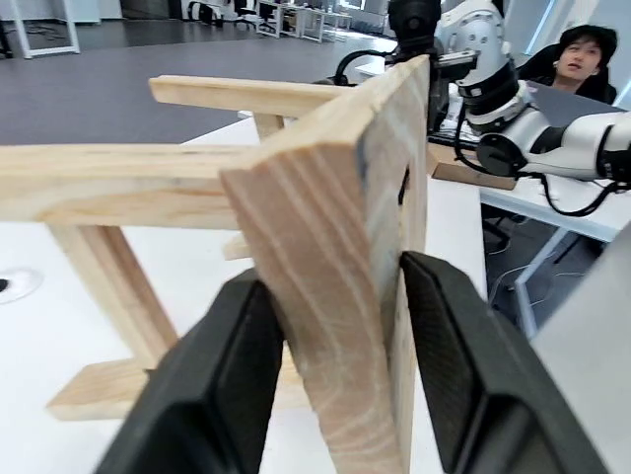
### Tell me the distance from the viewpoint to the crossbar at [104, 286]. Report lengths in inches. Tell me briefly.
Estimated at 4.8in.

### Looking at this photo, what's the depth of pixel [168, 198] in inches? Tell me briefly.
Somewhere near 3.3in.

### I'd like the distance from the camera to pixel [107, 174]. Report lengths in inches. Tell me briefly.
3.3in from the camera.

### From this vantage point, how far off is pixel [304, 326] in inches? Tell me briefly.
About 3.0in.

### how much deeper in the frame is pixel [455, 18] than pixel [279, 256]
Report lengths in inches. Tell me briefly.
It's 10.7in deeper.

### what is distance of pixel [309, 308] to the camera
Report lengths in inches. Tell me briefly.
2.9in.

